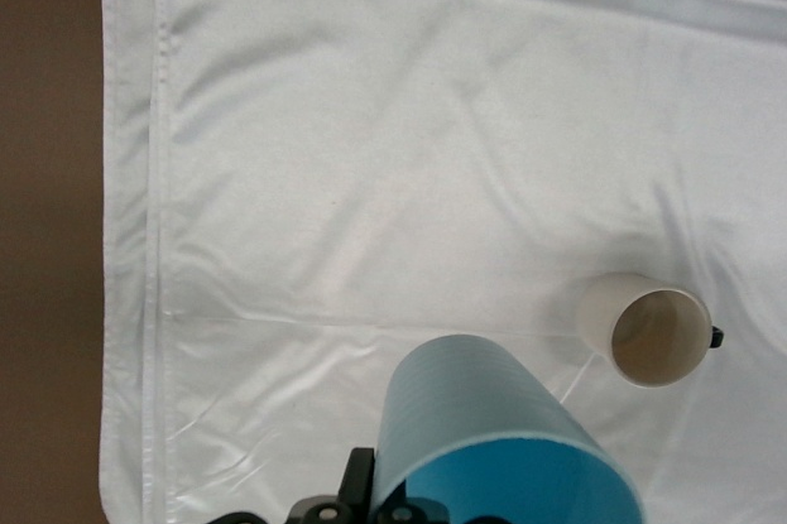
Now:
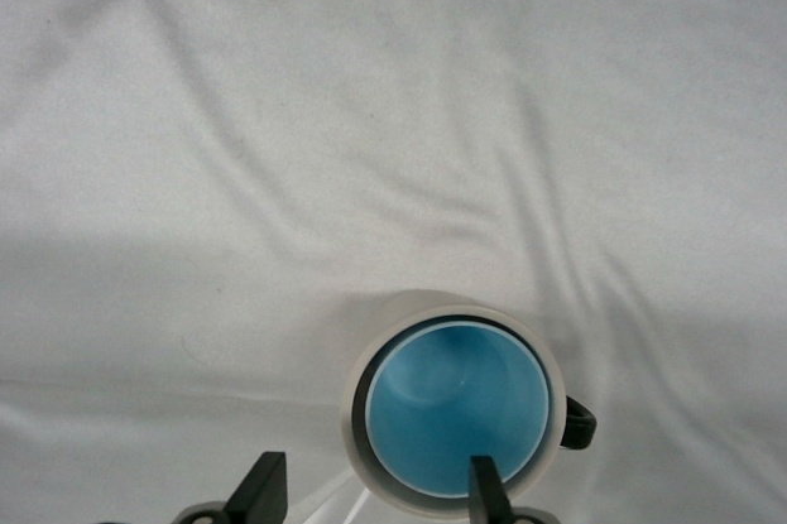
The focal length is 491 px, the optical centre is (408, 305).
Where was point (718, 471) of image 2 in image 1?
[779, 369]
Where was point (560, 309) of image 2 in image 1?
[688, 277]
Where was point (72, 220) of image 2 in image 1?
[427, 240]
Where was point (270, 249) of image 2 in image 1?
[530, 251]
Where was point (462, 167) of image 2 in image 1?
[636, 200]
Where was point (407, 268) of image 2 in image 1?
[603, 258]
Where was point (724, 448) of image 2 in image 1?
[783, 356]
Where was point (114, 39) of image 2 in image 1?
[454, 143]
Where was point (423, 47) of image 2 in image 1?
[617, 134]
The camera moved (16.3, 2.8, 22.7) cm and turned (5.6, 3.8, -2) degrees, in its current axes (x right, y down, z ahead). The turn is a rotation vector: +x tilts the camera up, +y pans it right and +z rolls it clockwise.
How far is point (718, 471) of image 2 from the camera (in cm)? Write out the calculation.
Same point in image 1: (779, 369)
Lens distortion: small
Without the rotation = (779, 369) rotated by (-5.6, -3.8, 2) degrees = (733, 427)
Disparity in y = 427 − 471 = -44 px
Pixels from centre = 427 − 305 = 122 px
Depth = (focal length × move down − pixels from centre × move ahead) ÷ disparity = (491 × 2.8 − 122 × 22.7) ÷ (-44) = (1374.8 − 2769.4) ÷ (-44) = -1394.6 ÷ (-44) = 31.7 cm
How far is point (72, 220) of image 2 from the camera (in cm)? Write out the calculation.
Same point in image 1: (427, 240)
Lens distortion: small
Without the rotation = (427, 240) rotated by (-5.6, -3.8, 2) degrees = (396, 289)
Disparity in x = 396 − 72 = 324 px
Pixels from centre = 396 − 408 = -12 px
Depth = (focal length × move right − pixels from centre × move ahead) ÷ disparity = (491 × 16.3 − (-12) × 22.7) ÷ 324 = (8003.3 − (-272.4)) ÷ 324 = 8275.7 ÷ 324 = 25.5 cm
